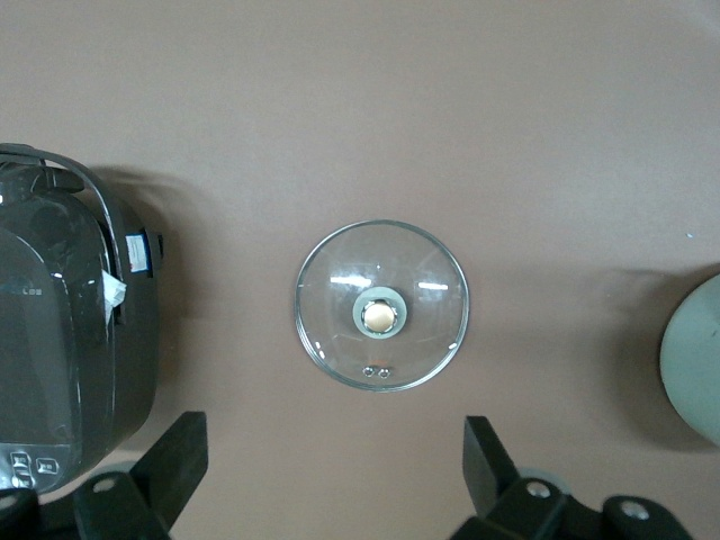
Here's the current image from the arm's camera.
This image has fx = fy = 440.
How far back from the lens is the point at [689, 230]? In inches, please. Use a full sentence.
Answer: The camera sees the point at [689, 230] at a depth of 22.4 inches.
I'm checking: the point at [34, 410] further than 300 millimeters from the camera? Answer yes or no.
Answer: yes
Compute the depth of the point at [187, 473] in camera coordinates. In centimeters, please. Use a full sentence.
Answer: The depth of the point at [187, 473] is 13.5 centimeters.
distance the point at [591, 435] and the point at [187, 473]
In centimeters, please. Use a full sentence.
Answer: The Euclidean distance from the point at [591, 435] to the point at [187, 473] measures 62.0 centimeters.
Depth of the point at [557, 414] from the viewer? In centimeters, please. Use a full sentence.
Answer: The camera is separated from the point at [557, 414] by 60.3 centimeters.
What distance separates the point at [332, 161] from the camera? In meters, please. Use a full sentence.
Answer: The point at [332, 161] sits 0.589 meters from the camera.
